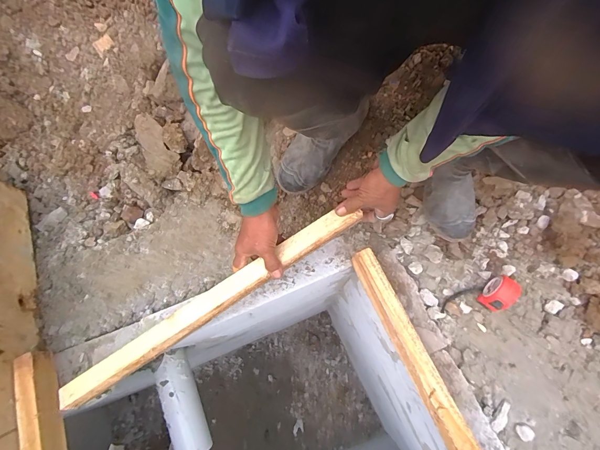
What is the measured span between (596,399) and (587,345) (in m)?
0.089

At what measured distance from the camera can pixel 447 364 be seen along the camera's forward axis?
57.1cm

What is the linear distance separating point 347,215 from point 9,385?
2.118 feet

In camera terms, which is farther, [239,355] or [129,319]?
[239,355]

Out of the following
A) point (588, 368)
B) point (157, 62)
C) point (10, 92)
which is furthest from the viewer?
point (10, 92)

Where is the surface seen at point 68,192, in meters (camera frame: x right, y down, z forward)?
(-0.553, -0.078, 0.721)

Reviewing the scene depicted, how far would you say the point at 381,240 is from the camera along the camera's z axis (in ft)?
2.157

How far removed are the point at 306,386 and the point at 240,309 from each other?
154.1 cm

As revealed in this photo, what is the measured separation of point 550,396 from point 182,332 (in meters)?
0.664

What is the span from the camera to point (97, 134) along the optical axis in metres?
0.714

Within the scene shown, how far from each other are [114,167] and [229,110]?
0.472 m

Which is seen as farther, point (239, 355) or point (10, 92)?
point (239, 355)

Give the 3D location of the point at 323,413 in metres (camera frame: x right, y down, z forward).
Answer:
(0.143, 1.152, 1.847)

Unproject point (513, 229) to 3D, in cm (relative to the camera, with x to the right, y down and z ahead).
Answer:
(44.4, 0.9, 62.8)

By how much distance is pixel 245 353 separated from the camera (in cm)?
192.2

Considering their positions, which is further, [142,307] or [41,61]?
[41,61]

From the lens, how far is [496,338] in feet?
1.890

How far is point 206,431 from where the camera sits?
2.406 feet

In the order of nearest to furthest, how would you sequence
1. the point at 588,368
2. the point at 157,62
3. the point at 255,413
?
1. the point at 588,368
2. the point at 157,62
3. the point at 255,413

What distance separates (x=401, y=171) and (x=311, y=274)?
300mm

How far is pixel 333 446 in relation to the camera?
177.7cm

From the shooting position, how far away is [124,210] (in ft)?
2.312

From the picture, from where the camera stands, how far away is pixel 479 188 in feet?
2.019
